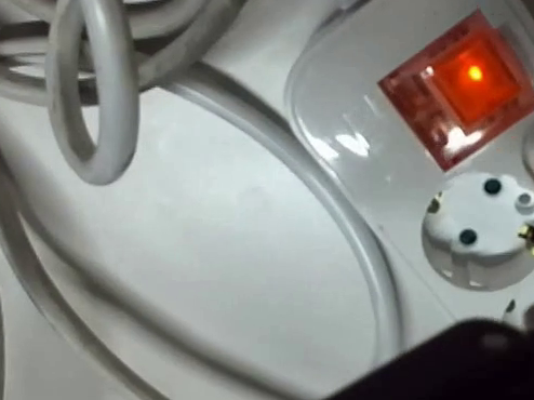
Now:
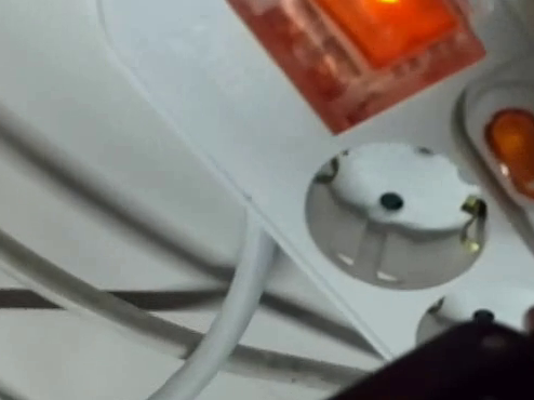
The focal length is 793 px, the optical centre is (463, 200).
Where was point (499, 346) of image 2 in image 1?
on the gripper
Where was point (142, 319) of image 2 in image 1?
out of view
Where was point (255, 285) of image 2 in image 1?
out of view
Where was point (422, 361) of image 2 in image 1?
on the gripper
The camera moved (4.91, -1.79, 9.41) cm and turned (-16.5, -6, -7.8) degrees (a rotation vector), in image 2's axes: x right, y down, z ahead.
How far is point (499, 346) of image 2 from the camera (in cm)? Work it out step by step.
Same point in image 1: it moves with the camera, so can't triangulate
Estimated depth: about 11.8 cm
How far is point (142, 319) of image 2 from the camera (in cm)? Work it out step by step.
Same point in image 1: out of view, so can't triangulate
Estimated depth: about 23.8 cm
